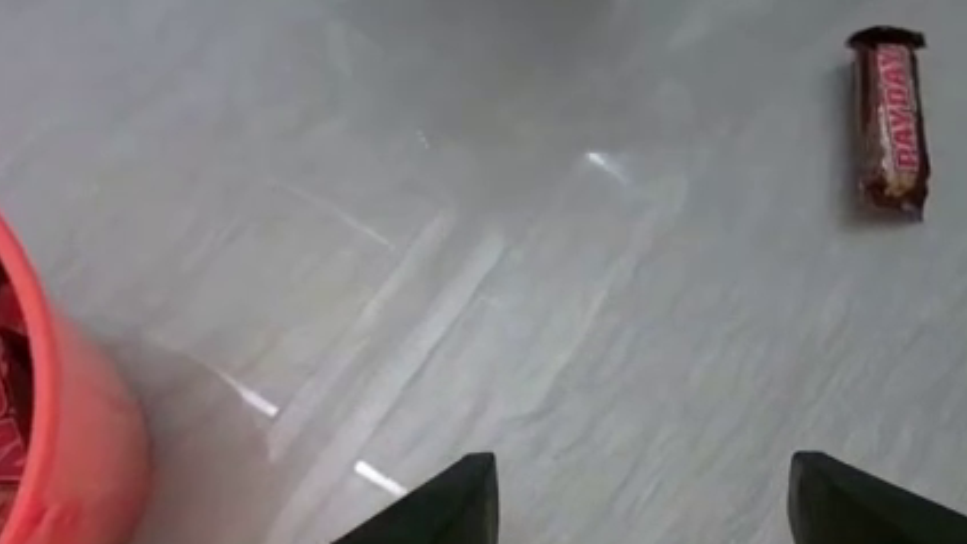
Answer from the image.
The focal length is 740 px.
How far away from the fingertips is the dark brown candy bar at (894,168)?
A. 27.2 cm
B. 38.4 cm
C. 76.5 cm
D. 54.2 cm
A.
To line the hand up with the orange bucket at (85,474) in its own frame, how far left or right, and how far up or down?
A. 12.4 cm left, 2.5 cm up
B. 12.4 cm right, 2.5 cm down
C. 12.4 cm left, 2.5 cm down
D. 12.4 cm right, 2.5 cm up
C.
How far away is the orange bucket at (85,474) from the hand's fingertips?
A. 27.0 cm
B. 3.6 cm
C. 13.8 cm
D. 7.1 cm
C.
